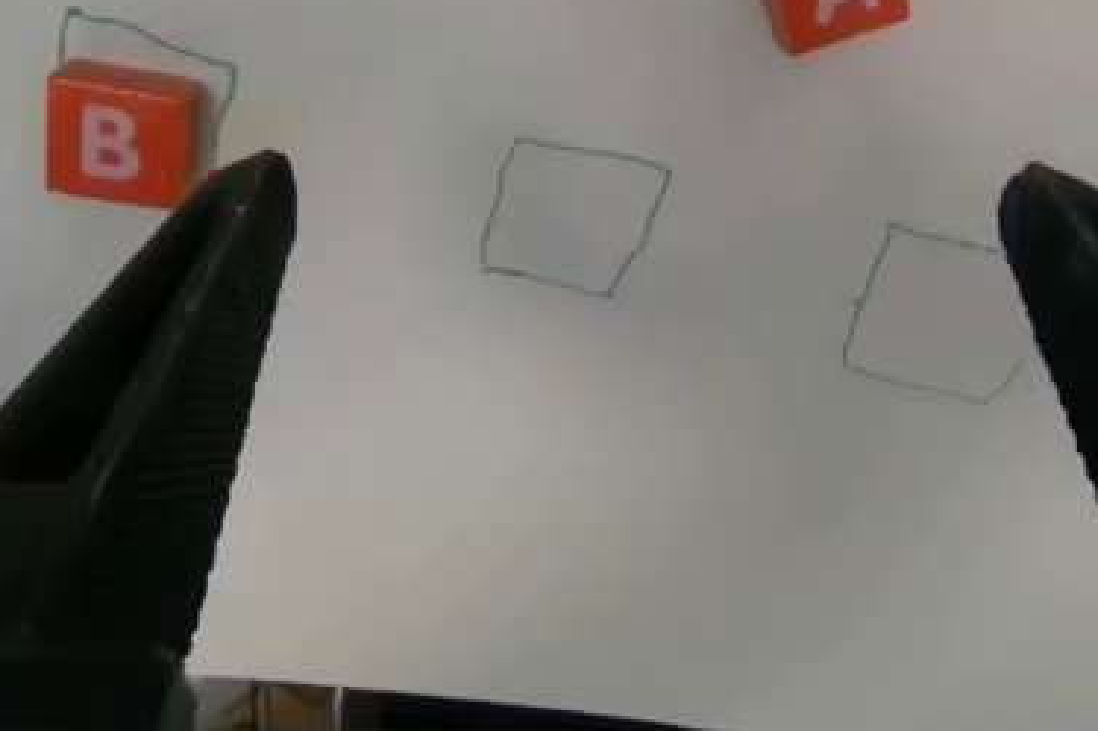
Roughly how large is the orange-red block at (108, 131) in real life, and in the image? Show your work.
Real size ≈ 3.2 cm
Edges: (48, 122), (196, 144)
Apparent size = √((196 − 48)² + (144 − 122)²) = 150 px
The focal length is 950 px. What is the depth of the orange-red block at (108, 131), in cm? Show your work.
Distance from the camera = focal length × real size / apparent size = 950 × 3.2 / 150 = 20.3 cm
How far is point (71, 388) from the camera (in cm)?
8.6
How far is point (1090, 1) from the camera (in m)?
0.237
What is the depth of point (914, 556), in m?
0.315
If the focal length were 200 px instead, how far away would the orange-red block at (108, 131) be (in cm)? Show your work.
Distance from the camera = focal length × real size / apparent size = 200 × 3.2 / 150 = 4.3 cm
